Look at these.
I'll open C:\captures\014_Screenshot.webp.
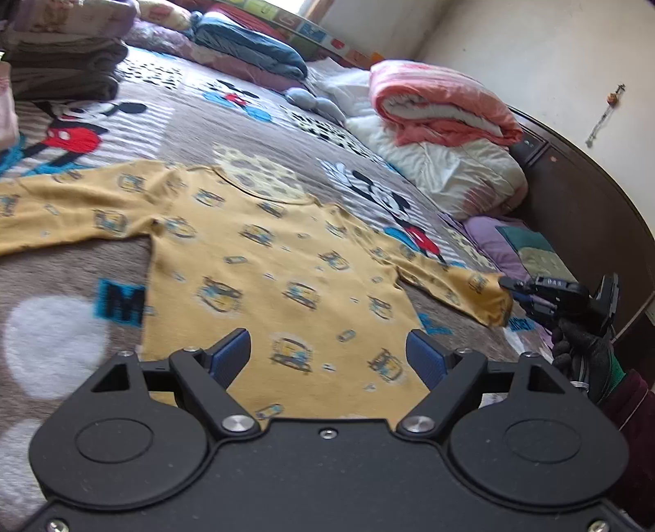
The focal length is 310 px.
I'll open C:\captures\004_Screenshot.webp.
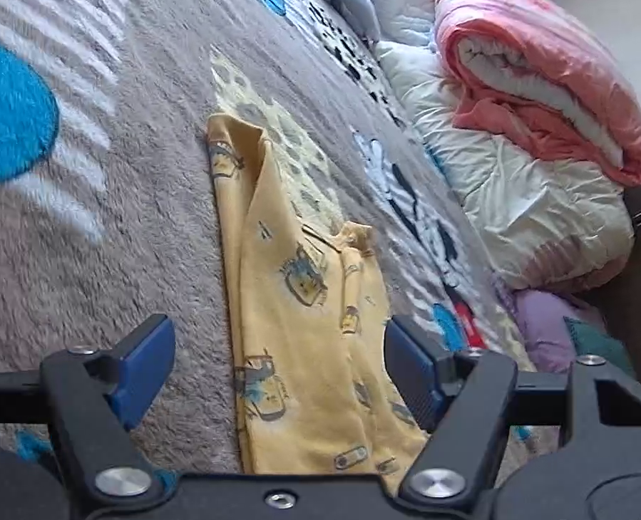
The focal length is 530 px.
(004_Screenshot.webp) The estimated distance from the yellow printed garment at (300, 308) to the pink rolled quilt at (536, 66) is 92 centimetres.
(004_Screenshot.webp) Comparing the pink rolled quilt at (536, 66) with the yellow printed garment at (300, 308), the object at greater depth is the pink rolled quilt.
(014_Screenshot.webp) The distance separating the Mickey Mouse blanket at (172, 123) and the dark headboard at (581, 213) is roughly 125 centimetres.
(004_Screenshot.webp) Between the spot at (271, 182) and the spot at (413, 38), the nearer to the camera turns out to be the spot at (271, 182).
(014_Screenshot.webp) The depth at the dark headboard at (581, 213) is 83 centimetres.
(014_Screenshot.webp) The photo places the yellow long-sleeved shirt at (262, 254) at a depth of 28 centimetres.
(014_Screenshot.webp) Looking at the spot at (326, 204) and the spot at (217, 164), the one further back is the spot at (326, 204).
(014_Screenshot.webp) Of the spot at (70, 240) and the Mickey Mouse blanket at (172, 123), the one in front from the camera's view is the spot at (70, 240).
